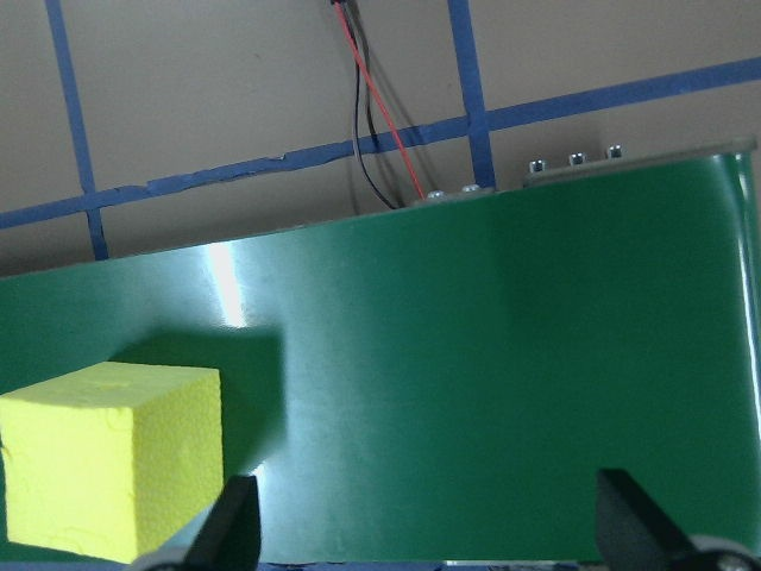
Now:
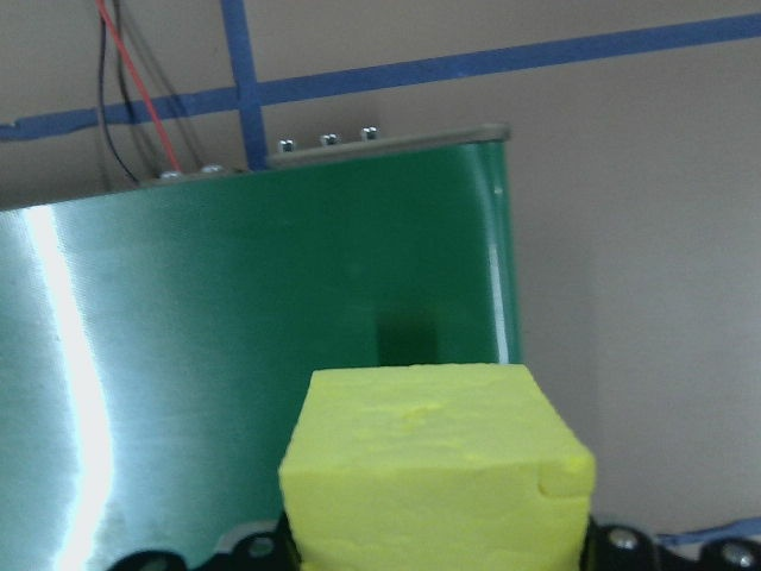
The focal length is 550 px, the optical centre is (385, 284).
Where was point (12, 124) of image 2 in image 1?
[281, 157]
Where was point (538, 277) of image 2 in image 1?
out of view
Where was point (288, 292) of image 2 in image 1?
[538, 295]
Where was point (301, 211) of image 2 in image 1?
[553, 224]
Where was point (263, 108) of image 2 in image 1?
[490, 134]
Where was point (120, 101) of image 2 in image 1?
[368, 134]
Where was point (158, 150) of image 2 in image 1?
[399, 174]
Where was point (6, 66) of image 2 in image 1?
[278, 110]
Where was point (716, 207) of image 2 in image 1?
out of view
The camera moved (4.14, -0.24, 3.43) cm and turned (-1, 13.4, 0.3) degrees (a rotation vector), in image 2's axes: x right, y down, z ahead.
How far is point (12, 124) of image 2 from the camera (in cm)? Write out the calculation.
In image 1: (281, 157)
Lens distortion: small
With the camera's turn undone = (281, 157) rotated by (1, -13.4, -0.3) degrees = (137, 138)
Shift in x = 137 - 12 = 125 px
Pixels from centre = 137 - 385 = -248 px
Depth = (focal length * move right - pixels from centre * move ahead) / shift = (550 * 4.14 - (-248) * 3.43) / 125 = (2277 - (-850.64)) / 125 = 3127.64 / 125 = 25.0 cm
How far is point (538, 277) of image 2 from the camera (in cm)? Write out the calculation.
In image 1: out of view, so can't triangulate
Depth by eye ~ 25.5 cm
